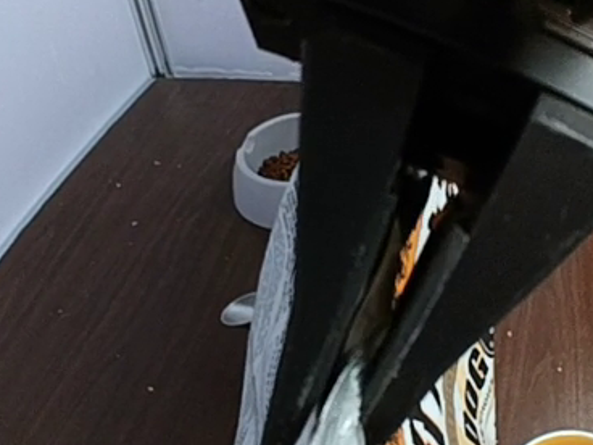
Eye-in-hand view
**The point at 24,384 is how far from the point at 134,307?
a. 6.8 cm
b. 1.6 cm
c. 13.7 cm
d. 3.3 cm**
c. 13.7 cm

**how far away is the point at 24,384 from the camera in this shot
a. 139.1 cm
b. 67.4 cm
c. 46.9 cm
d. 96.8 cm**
c. 46.9 cm

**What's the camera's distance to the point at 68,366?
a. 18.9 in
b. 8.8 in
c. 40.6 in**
a. 18.9 in

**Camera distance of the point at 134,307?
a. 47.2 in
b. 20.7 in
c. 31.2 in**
b. 20.7 in

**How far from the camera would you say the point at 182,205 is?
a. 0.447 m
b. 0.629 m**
b. 0.629 m

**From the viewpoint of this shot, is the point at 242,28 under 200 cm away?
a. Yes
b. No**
a. Yes

